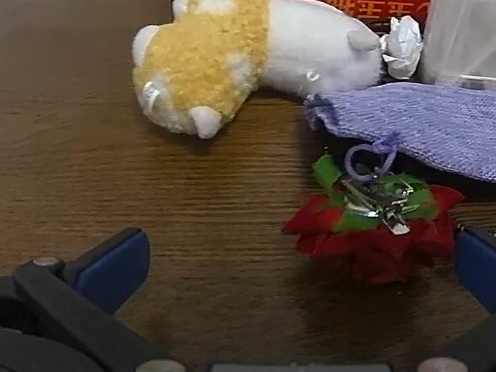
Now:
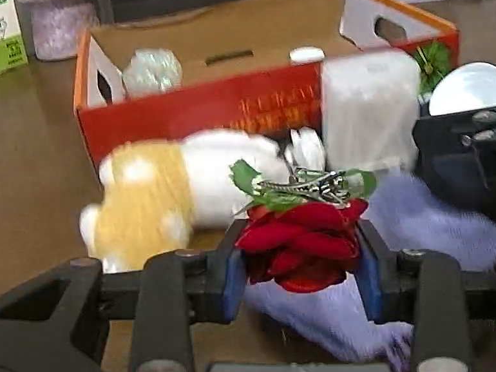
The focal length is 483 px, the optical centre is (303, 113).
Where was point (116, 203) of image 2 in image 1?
[180, 27]
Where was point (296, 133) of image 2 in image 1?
[397, 20]
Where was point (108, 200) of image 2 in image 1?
[173, 24]
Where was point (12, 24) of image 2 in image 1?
out of view
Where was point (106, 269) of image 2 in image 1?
[147, 89]
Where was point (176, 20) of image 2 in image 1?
out of view
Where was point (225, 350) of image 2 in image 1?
[252, 215]
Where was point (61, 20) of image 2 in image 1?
out of view
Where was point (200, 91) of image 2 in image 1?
out of view
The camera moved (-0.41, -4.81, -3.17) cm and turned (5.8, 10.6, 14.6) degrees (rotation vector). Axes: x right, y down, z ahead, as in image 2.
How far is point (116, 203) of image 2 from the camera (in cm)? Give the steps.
In image 1: (180, 27)
Lens distortion: too large to triangulate
Depth by eye: about 24.9 cm
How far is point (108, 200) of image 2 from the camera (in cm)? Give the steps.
In image 1: (173, 24)
Lens distortion: too large to triangulate
Depth by eye: about 25.3 cm
